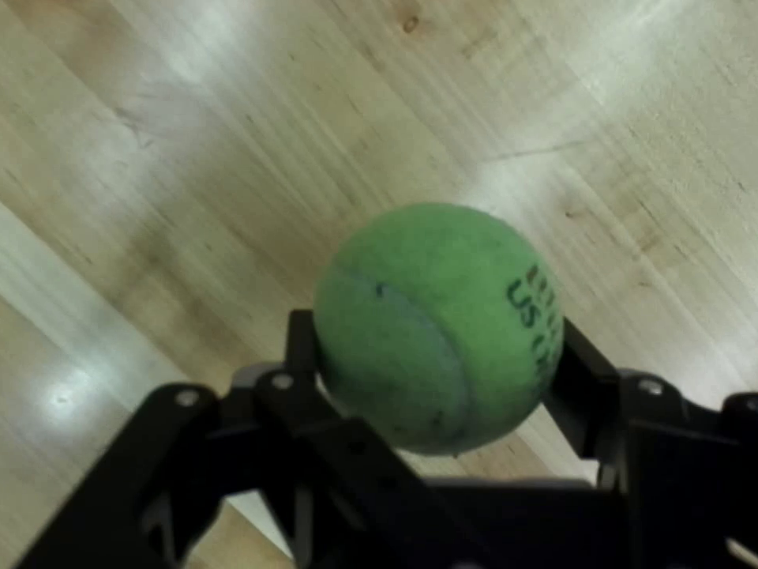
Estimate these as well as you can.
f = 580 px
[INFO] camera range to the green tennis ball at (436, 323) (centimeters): 12
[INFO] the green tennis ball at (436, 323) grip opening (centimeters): 6
